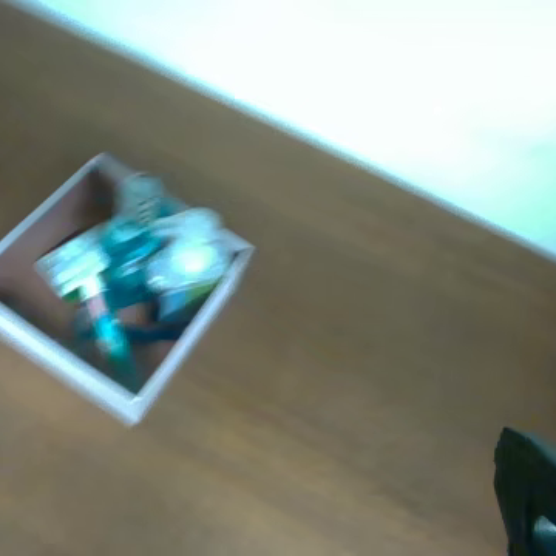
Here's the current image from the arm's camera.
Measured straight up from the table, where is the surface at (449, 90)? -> 15.5 centimeters.
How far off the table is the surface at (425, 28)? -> 20.9 centimeters.
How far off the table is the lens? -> 51.3 centimeters.
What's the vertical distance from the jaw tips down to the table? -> 41.5 centimeters.
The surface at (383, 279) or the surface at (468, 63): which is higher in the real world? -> The surface at (468, 63).
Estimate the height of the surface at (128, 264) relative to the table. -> 10.1 centimeters.
